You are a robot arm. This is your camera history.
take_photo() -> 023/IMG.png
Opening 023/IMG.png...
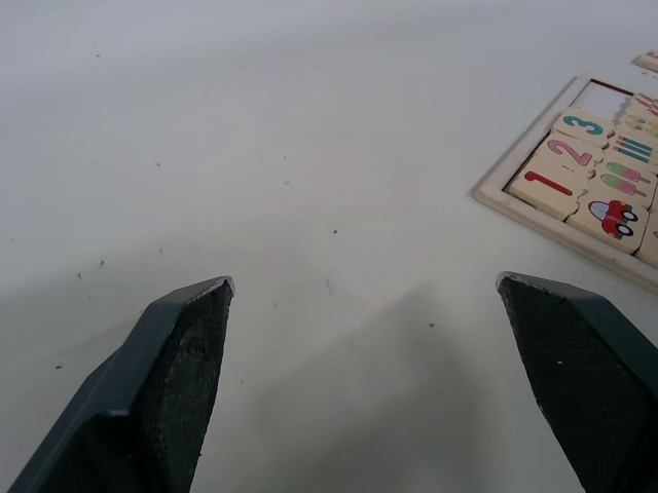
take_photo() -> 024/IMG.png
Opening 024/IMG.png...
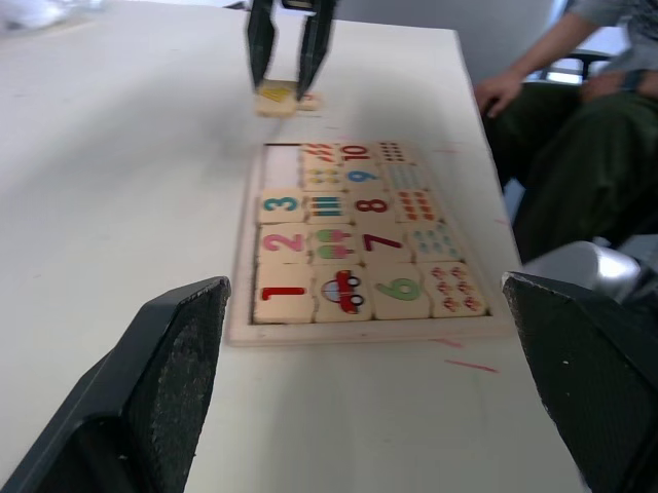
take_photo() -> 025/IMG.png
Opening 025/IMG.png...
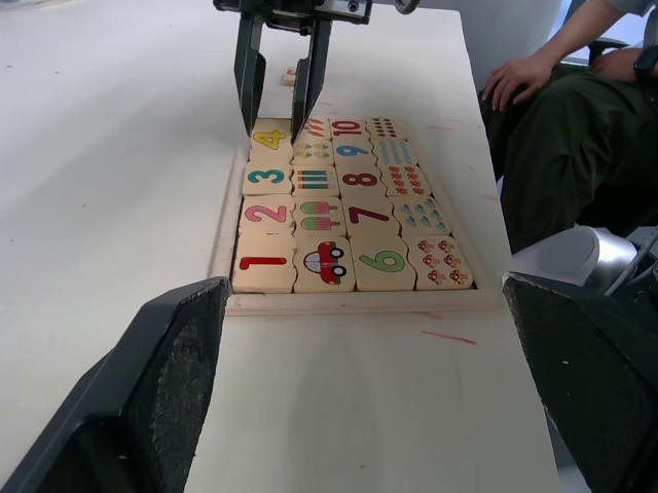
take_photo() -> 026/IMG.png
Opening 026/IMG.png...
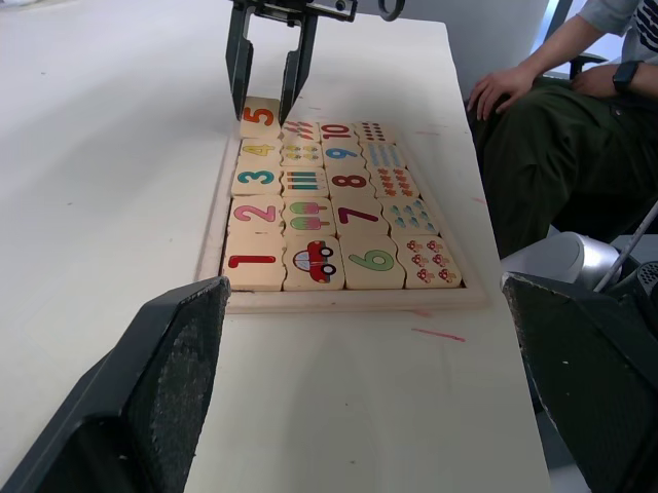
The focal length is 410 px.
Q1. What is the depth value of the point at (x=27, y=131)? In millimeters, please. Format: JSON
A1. {"estimate_mm": 277}

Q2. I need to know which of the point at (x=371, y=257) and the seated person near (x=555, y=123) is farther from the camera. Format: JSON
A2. {"estimate": "seated person near (x=555, y=123)"}

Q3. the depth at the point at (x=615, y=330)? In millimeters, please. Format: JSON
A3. {"estimate_mm": 68}

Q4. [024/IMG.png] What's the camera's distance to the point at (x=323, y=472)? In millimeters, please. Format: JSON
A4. {"estimate_mm": 137}

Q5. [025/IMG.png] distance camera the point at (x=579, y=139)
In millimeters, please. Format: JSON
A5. {"estimate_mm": 793}

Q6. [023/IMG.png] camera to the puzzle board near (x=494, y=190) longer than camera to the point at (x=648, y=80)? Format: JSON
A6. {"estimate": false}

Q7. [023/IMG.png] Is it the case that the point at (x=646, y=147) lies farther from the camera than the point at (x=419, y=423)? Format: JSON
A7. {"estimate": true}

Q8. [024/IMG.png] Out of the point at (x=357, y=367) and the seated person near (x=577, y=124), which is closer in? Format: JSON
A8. {"estimate": "point at (x=357, y=367)"}

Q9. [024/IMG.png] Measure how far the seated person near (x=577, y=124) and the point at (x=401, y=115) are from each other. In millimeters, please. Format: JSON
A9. {"estimate_mm": 654}

